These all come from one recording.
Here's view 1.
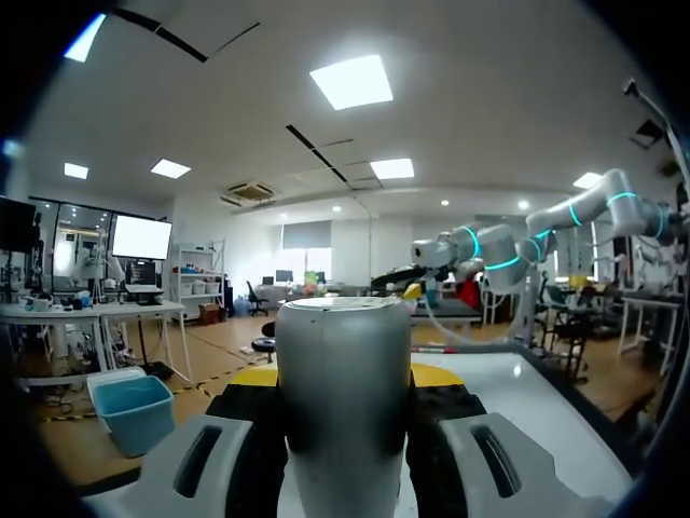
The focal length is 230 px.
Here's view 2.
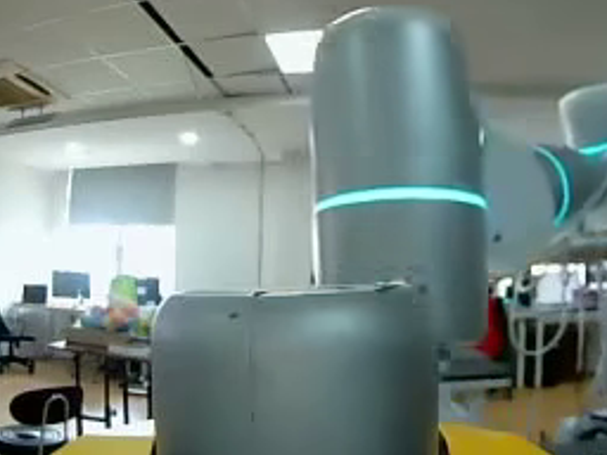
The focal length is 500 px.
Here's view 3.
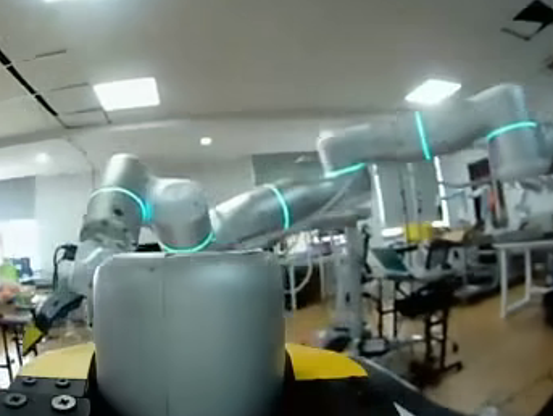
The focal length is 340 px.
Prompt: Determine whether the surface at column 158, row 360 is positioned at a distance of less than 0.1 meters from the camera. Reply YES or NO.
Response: YES

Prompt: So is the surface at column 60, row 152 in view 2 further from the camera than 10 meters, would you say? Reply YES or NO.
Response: NO

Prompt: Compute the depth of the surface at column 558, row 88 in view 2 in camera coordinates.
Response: The depth is 3.70 meters.

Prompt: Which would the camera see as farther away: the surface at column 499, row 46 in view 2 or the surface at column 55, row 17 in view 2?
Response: The surface at column 499, row 46 in view 2 is further.

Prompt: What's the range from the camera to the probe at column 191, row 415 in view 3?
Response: The camera is 0.07 meters from the probe at column 191, row 415 in view 3.

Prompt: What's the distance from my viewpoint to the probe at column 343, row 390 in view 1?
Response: Estimated at 0.07 meters.

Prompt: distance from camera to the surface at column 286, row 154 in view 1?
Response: Roughly 2.75 meters from the viewpoint.

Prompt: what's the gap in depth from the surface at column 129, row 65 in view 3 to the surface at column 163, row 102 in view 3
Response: About 0.91 meters.

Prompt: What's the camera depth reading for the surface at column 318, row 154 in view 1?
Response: 2.81 meters.

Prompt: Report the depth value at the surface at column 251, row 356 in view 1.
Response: 2.47 meters.

